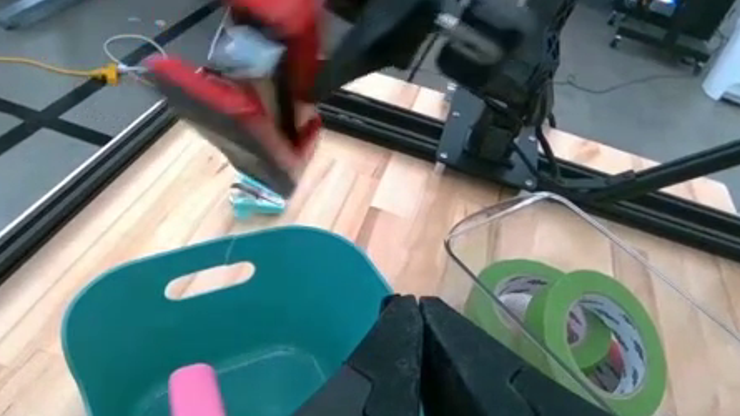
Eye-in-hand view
Pixel (130, 9) or pixel (576, 258): which one is nearer the camera?
pixel (576, 258)
Please tell me whether pixel (637, 94) or pixel (459, 14) is farther from the camera.
pixel (637, 94)
What's the distance to pixel (240, 248) from the camera position?
approx. 35.8 centimetres
